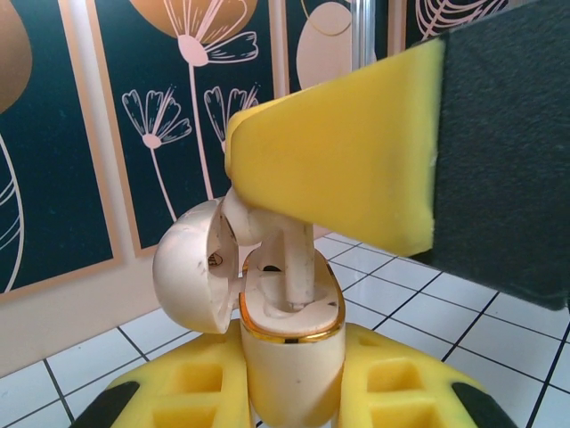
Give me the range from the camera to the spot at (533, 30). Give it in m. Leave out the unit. 0.047
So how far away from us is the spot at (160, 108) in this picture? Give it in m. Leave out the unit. 0.541
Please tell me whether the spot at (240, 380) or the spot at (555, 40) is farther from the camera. spot at (240, 380)
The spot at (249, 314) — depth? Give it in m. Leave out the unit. 0.075
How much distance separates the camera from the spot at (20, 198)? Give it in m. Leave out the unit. 0.438
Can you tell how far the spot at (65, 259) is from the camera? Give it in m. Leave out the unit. 0.485
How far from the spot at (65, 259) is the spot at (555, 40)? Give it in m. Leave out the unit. 0.560
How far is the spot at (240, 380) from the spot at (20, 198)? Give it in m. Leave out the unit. 0.492
